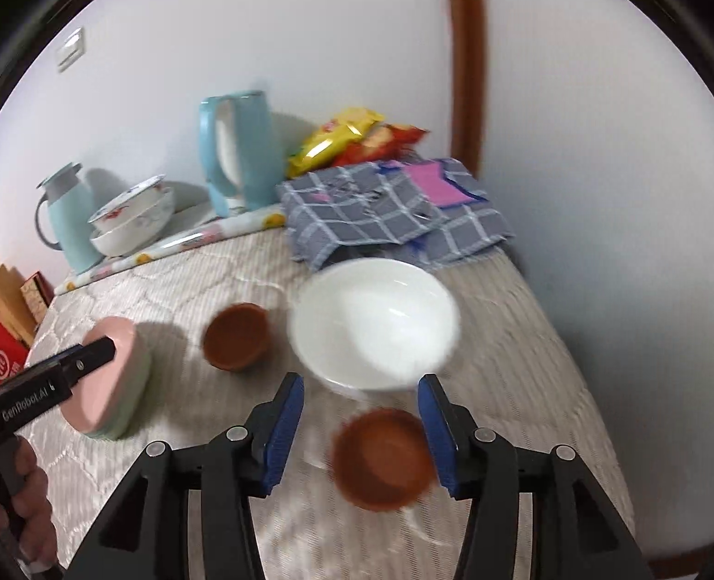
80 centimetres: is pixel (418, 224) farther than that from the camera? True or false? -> false
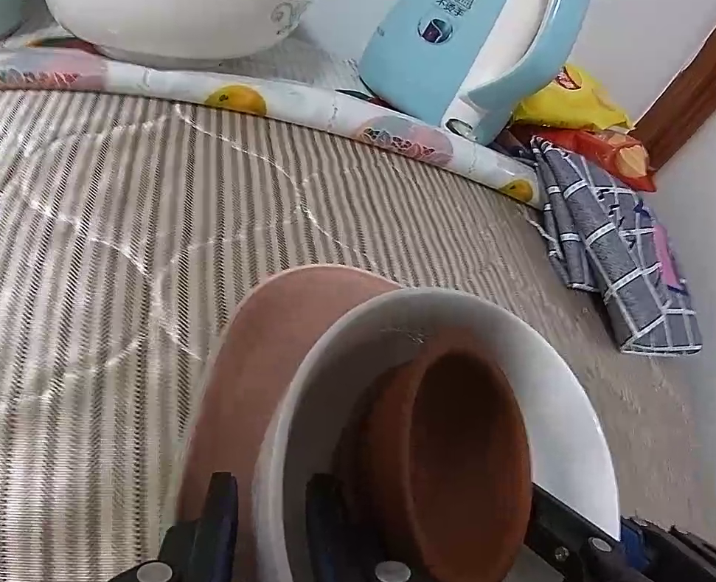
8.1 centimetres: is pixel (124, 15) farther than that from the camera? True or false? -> true
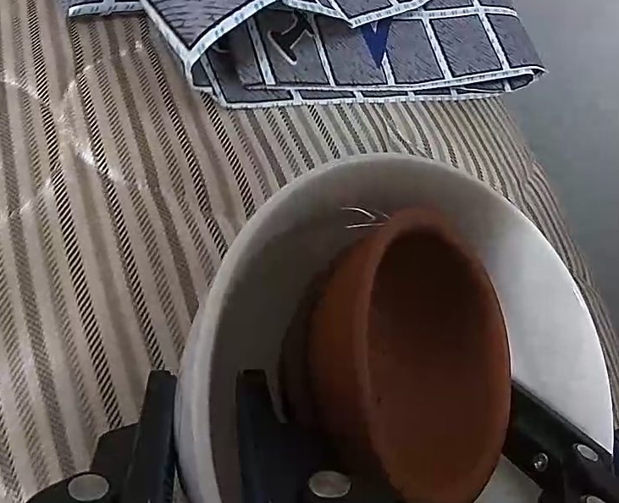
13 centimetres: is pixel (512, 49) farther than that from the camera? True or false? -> true
